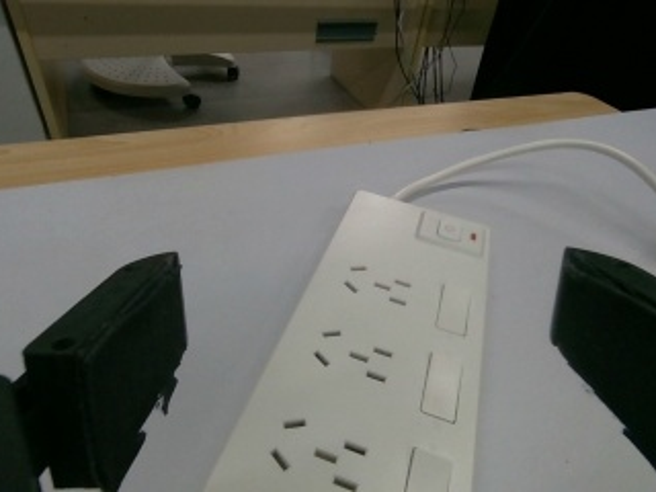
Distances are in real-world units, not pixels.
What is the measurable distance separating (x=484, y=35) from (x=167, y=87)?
44.84 inches

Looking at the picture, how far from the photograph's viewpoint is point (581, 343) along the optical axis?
0.287 feet

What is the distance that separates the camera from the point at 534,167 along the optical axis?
0.382 metres

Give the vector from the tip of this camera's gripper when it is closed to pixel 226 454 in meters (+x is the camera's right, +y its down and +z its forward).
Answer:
(-0.043, 0.064, 0.037)

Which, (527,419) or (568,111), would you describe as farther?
(568,111)

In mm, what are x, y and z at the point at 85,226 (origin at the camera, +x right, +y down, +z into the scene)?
(-144, -12, 260)

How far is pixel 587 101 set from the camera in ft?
1.843

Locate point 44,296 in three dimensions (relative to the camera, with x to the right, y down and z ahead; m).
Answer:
(-0.142, 0.025, 0.219)

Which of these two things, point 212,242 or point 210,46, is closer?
point 212,242

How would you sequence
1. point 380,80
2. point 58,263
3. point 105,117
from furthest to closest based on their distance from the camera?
point 380,80 > point 105,117 > point 58,263

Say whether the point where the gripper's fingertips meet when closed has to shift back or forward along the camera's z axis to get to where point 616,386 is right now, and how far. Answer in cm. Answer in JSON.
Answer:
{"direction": "back", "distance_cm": 3.4}

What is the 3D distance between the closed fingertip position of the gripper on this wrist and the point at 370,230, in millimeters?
138

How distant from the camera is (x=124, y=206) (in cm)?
27.8

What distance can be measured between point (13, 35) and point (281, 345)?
1.248 metres

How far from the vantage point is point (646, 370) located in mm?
73

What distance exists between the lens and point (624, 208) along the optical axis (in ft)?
1.146

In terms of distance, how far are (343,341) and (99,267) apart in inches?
5.56

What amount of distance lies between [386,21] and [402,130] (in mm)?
1145

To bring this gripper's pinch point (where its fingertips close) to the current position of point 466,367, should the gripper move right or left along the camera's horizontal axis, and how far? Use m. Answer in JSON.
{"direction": "right", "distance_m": 0.051}

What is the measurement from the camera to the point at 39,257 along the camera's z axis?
23.8cm

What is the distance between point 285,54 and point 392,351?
7.431ft

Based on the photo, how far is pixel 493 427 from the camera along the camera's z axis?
0.197 metres

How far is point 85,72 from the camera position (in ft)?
5.249

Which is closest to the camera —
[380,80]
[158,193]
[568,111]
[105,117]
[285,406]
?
[285,406]

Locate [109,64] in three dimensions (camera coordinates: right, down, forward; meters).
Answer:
(-0.806, -0.669, 1.621)

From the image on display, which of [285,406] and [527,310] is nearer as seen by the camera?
[285,406]

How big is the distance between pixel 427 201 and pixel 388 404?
18.3 centimetres
